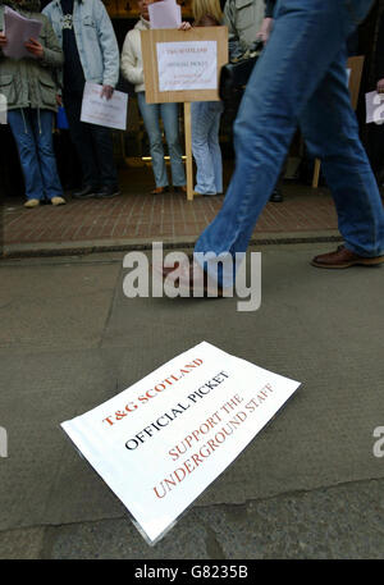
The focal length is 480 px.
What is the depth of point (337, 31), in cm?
163.6
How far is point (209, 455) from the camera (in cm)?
125.1
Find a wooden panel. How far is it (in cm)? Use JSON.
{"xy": [179, 37], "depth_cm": 337.7}
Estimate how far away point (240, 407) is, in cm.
138.7
